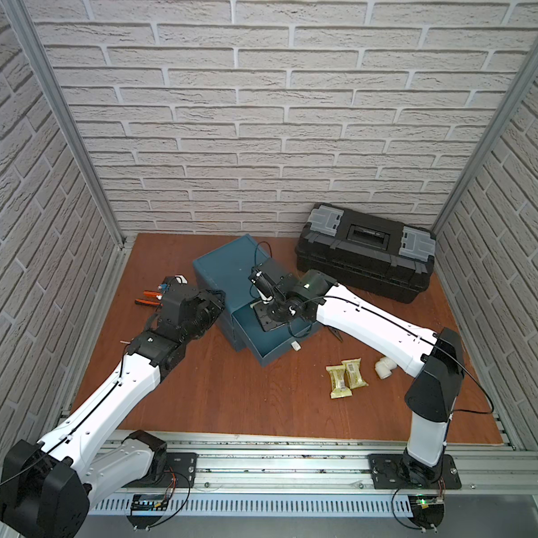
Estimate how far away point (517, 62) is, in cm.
80.5
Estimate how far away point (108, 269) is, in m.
1.194
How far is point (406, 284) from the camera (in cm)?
96.8
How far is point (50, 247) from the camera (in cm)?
85.6
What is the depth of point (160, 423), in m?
0.829
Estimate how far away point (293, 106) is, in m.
0.890
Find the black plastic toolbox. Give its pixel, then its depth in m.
(370, 252), 0.970 m
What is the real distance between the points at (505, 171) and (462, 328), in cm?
48.7
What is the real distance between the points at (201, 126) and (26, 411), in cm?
86.4
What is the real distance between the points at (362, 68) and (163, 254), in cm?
84.6
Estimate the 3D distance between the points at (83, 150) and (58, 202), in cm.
19.2
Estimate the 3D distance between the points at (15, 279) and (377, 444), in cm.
95.2
